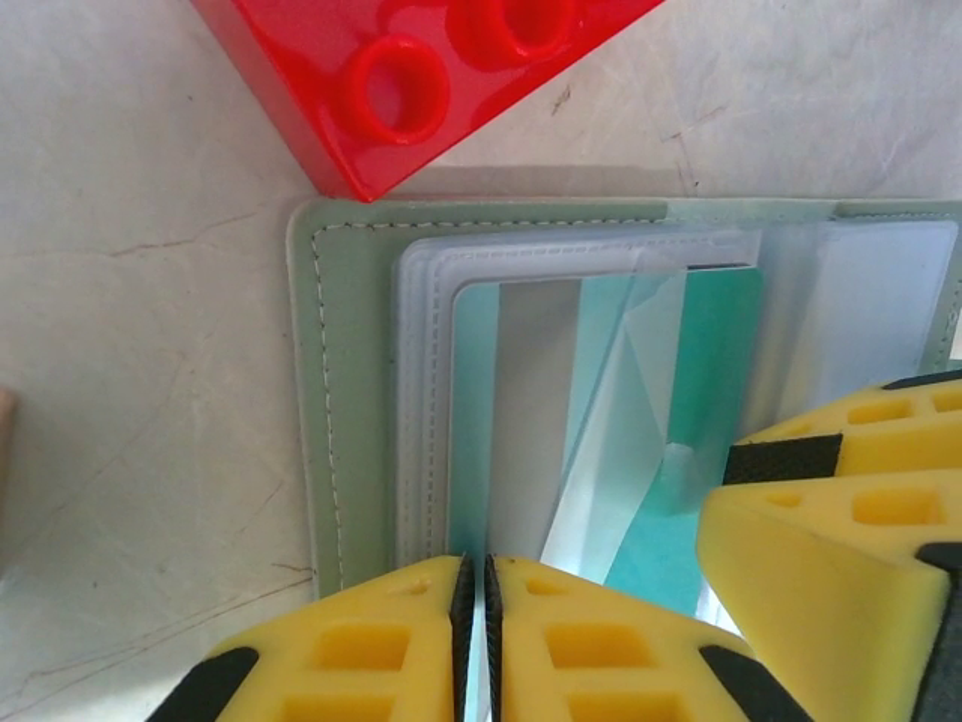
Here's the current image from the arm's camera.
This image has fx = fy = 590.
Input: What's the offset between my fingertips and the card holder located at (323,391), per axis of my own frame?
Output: 2.2 centimeters to the left, 3.2 centimeters up and 0.5 centimeters forward.
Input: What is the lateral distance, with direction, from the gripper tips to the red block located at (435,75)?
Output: 0.5 centimeters to the left.
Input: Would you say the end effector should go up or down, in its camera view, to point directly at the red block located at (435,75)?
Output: Up.
